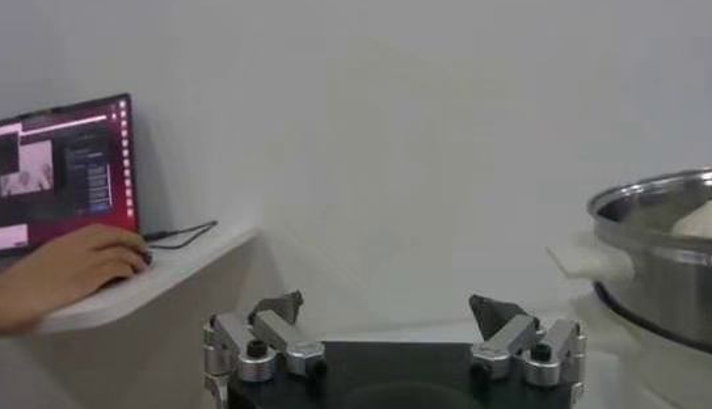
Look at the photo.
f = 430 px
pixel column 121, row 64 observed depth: 29.5 in
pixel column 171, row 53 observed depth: 28.6 in
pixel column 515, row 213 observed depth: 25.6 in
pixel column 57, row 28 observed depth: 30.1 in
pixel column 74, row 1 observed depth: 29.5 in
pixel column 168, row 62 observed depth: 28.7 in
